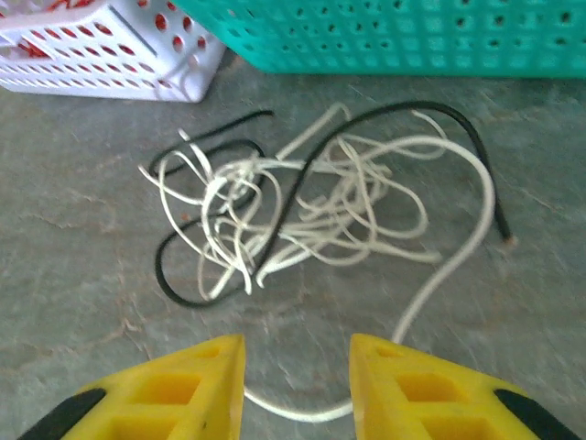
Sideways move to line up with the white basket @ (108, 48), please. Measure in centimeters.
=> left 10.7 centimetres
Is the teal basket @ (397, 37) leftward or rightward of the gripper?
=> right
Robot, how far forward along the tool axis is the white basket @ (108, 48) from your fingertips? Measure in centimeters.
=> 15.3 centimetres
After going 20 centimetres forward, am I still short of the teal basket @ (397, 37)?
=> no
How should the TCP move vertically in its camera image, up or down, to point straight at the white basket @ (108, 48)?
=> up
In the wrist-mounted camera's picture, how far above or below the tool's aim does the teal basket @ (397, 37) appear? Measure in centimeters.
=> up 7.5 centimetres
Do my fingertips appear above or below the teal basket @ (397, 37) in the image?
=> below
